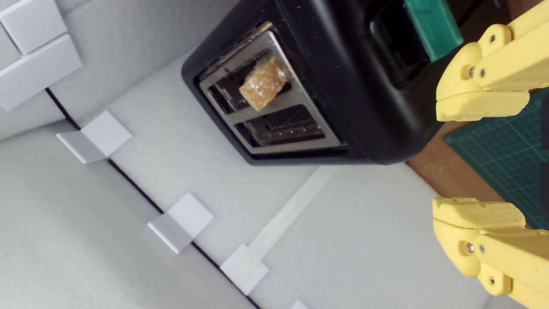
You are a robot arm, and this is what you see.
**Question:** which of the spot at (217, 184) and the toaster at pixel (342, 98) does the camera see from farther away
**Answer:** the spot at (217, 184)

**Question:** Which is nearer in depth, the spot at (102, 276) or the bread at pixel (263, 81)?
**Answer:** the bread at pixel (263, 81)

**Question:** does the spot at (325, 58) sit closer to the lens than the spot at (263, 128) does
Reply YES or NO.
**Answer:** YES

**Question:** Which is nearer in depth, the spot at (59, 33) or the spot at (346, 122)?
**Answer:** the spot at (346, 122)

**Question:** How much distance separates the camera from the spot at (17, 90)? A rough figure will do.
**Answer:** 447 mm

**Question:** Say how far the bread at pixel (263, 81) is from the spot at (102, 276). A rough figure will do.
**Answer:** 346 mm

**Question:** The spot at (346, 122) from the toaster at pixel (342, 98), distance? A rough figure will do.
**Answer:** 30 mm

